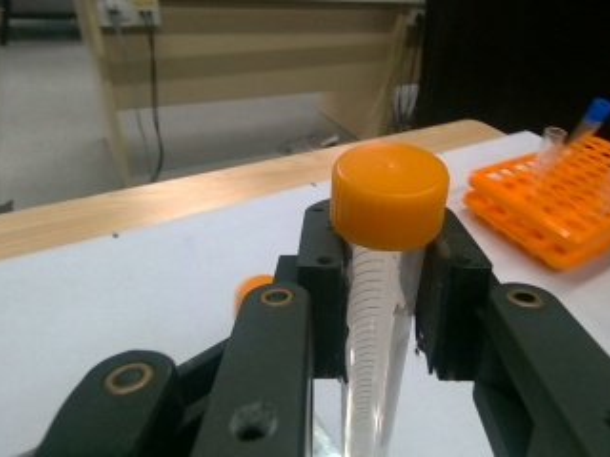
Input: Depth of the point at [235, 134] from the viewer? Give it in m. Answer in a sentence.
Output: It's roughly 2.06 metres from the lens.
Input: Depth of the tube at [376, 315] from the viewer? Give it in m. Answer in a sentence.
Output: It's roughly 0.09 metres from the lens.
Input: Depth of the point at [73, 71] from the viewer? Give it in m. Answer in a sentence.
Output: It's roughly 2.73 metres from the lens.
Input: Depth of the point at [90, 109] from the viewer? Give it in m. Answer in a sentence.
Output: It's roughly 2.25 metres from the lens.
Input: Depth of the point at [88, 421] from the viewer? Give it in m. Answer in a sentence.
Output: It's roughly 0.05 metres from the lens.
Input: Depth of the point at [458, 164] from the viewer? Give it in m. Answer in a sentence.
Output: It's roughly 0.51 metres from the lens.
